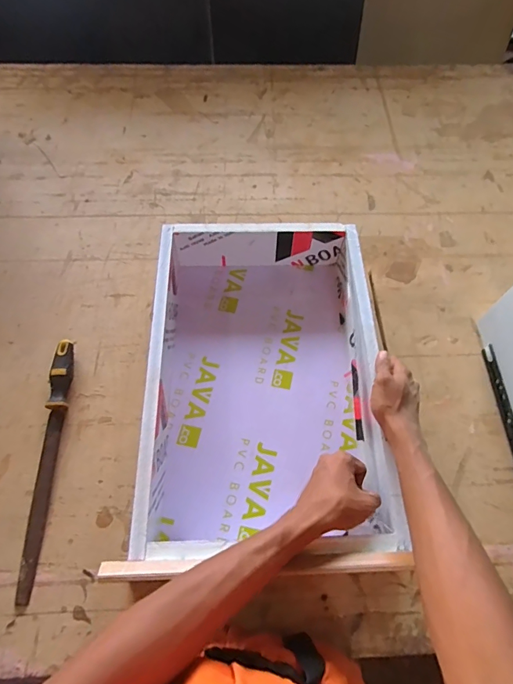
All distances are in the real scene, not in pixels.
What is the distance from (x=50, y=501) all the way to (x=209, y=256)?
465 mm

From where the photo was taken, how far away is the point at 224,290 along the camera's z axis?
0.753 meters

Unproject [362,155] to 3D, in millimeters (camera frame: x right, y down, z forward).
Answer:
(238, -419, 932)

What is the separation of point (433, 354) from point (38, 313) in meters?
0.697

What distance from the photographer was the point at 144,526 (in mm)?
479

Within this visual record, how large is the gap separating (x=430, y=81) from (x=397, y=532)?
109.5 cm

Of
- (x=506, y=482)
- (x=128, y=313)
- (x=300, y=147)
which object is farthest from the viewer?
(x=300, y=147)

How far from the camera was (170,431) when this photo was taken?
62.3 cm

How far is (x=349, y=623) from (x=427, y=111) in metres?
1.077

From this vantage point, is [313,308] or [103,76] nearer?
[313,308]

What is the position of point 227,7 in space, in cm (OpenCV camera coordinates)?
(-9.5, -108.6, 134.4)

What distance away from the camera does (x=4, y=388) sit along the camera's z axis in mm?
670

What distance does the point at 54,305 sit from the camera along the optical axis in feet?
2.411

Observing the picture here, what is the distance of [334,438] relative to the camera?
0.628 meters

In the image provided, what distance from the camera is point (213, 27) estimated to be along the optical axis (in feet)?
4.491

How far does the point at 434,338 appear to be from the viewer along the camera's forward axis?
0.734 meters

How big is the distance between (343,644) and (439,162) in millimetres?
934

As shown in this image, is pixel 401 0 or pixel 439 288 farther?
pixel 401 0

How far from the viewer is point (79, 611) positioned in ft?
1.773

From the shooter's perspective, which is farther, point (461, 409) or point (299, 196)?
point (299, 196)

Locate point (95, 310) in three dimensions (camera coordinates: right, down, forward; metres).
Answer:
(-0.287, -0.055, 0.737)

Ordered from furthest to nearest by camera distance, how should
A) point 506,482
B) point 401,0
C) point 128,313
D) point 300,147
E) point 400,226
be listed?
point 401,0
point 300,147
point 400,226
point 128,313
point 506,482

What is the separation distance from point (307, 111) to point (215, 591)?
101.7 centimetres
